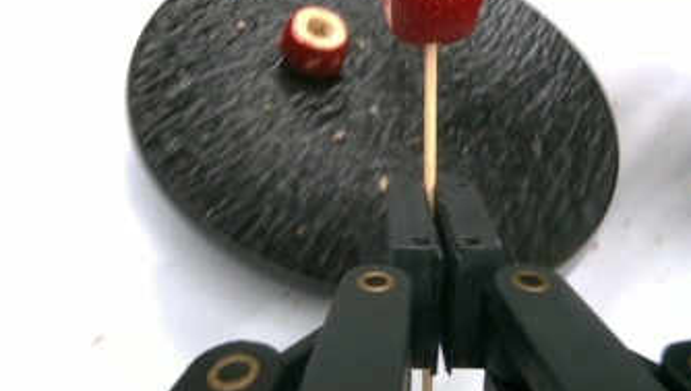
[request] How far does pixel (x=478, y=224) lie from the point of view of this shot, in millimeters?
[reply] Around 81 millimeters.
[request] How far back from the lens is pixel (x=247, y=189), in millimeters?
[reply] Around 161 millimeters.
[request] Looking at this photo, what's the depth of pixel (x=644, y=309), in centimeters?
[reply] Around 17.0 centimeters.
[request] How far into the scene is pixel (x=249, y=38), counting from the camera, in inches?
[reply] Around 8.2 inches.
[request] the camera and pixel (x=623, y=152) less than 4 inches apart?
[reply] Nope.
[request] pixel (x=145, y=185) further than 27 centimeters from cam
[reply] Nope.
